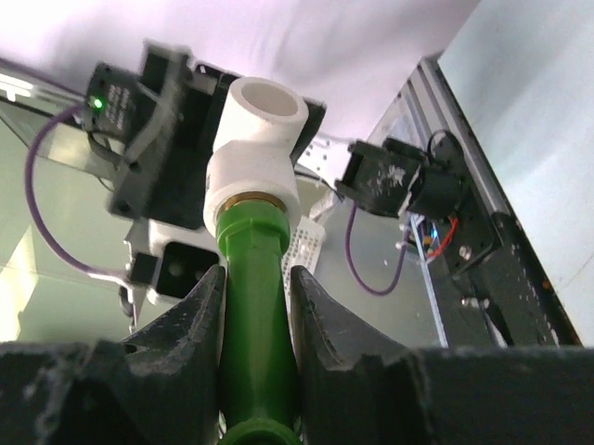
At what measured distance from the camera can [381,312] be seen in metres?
0.608

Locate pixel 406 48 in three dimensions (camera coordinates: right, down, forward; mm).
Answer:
(184, -297, 698)

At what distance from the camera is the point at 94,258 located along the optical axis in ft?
4.840

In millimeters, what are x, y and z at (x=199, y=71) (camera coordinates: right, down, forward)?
(-59, -91, 237)

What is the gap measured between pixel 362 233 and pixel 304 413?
0.660 meters

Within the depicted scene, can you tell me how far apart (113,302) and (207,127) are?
1.607 meters

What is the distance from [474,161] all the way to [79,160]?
747 millimetres

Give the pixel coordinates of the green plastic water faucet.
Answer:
[254,241]

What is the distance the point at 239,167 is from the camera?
0.158 m

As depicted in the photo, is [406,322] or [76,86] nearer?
[406,322]

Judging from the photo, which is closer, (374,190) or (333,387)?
(333,387)

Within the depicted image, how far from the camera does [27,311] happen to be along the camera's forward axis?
5.293ft

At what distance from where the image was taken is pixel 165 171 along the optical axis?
237 millimetres

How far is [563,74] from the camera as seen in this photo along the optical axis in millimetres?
426

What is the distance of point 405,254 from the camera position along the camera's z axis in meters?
0.589

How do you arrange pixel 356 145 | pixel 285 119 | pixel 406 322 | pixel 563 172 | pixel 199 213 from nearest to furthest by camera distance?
1. pixel 285 119
2. pixel 199 213
3. pixel 563 172
4. pixel 356 145
5. pixel 406 322

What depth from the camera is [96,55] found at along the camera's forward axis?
68.9cm

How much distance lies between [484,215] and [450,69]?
27.7cm

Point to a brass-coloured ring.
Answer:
(254,197)
